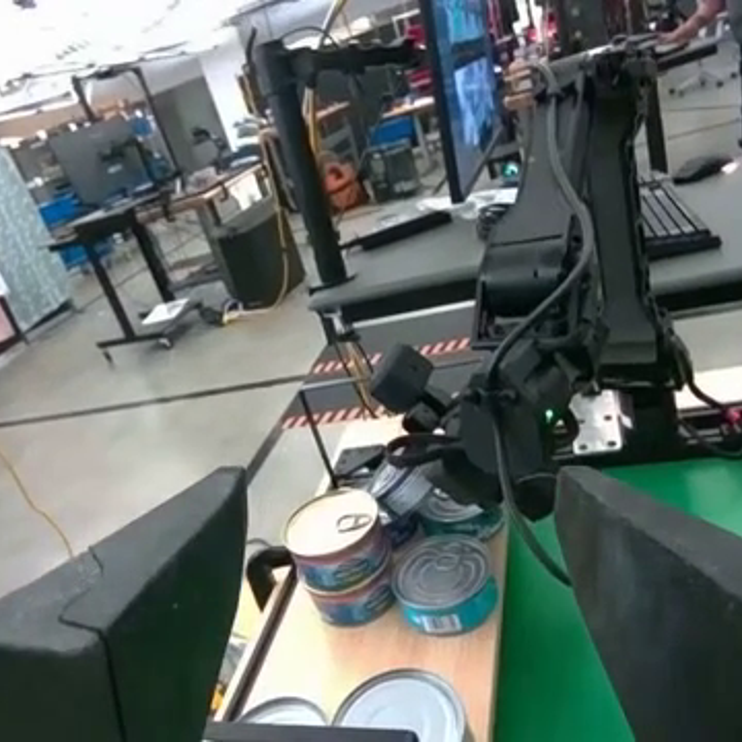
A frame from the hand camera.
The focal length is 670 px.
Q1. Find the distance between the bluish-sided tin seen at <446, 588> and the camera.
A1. 53.4 centimeters

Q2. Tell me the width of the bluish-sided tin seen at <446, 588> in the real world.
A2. 8.2 centimeters

